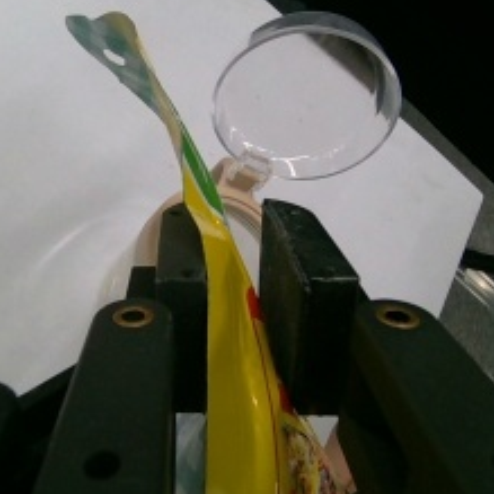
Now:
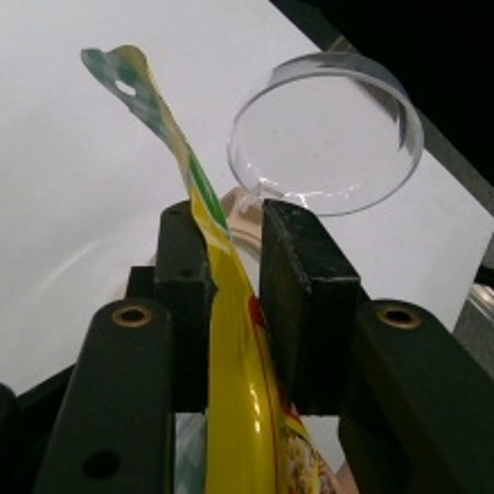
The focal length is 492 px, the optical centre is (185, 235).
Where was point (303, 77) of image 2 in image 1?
[282, 35]
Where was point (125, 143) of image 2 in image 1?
[114, 125]
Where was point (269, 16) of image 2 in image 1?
[252, 1]
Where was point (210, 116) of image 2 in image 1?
[197, 98]
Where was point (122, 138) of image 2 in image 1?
[111, 121]
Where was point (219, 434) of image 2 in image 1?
moved
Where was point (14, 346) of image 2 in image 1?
[11, 323]
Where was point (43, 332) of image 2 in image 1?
[39, 310]
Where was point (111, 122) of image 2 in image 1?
[99, 106]
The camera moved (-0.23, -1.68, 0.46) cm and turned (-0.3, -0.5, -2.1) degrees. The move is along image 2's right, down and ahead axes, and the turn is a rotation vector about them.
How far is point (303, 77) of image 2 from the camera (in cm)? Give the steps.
In image 1: (282, 35)
Lens distortion: small
With the camera's turn undone = (282, 35) rotated by (0.3, 0.5, 2.1) degrees = (294, 35)
Parallax in y = 35 - 77 = -42 px
Pixels from centre = 35 - 235 = -200 px
Depth = (focal length * move down - pixels from centre * move ahead) / parallax = (492 * (-1.68) - (-200) * 0.46) / (-42) = (-826.56 - (-92)) / (-42) = -734.56 / (-42) = 17.5 cm
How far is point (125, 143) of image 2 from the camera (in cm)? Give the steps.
In image 1: (114, 125)
Lens distortion: small
With the camera's turn undone = (114, 125) rotated by (0.3, 0.5, 2.1) degrees = (122, 120)
Parallax in y = 120 - 143 = -23 px
Pixels from centre = 120 - 235 = -115 px
Depth = (focal length * move down - pixels from centre * move ahead) / parallax = (492 * (-1.68) - (-115) * 0.46) / (-23) = (-826.56 - (-52.9)) / (-23) = -773.66 / (-23) = 33.6 cm
